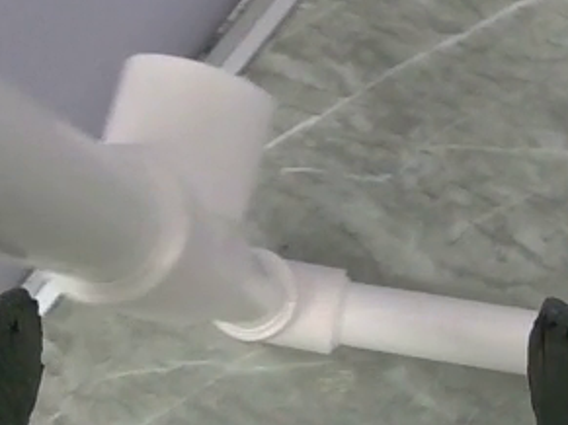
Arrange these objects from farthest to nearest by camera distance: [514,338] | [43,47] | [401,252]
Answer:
[401,252] > [514,338] > [43,47]

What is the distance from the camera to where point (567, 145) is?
0.35 metres

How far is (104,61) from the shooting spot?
1.107 ft

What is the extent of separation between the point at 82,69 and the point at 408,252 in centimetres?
15.0

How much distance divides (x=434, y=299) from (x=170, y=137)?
0.16 meters

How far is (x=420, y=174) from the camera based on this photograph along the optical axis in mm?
356

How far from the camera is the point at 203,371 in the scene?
350 mm

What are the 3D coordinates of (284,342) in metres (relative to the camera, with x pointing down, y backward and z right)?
(0.051, -0.333, 0.000)

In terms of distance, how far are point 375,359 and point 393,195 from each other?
0.07 m

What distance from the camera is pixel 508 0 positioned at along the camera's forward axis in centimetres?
36.6

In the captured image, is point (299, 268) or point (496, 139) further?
point (496, 139)

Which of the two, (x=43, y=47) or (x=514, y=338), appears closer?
(x=43, y=47)

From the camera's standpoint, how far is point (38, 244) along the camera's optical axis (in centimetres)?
16.2

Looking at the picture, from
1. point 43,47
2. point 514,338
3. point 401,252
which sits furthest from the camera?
point 401,252

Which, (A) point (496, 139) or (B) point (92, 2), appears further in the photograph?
(A) point (496, 139)

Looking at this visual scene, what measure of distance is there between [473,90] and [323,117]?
0.216 ft

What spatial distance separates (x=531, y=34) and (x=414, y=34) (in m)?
0.05

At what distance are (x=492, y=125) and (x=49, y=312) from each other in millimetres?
205

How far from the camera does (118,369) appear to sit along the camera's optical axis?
35.5cm

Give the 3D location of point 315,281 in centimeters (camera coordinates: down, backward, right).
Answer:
(2.6, -32.3, 1.2)

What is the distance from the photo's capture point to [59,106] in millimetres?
332

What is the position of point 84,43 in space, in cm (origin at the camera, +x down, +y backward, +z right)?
(-6.4, -32.0, -7.5)

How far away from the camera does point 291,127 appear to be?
36.6 cm
